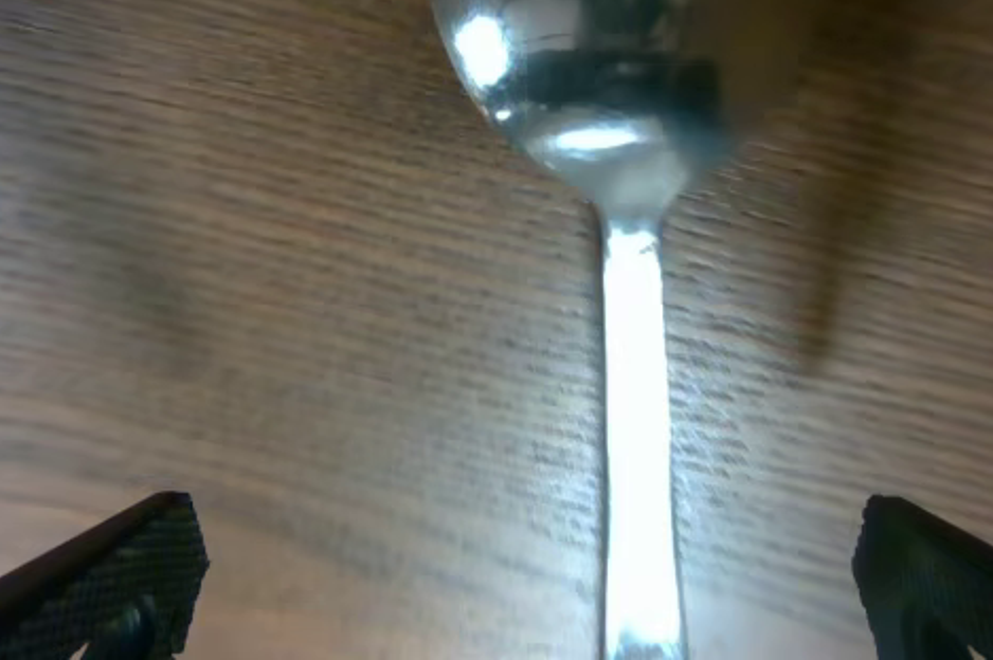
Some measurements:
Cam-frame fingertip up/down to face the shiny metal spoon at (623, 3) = up
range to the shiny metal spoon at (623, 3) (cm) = 7.2
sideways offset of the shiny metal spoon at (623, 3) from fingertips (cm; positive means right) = +1.1
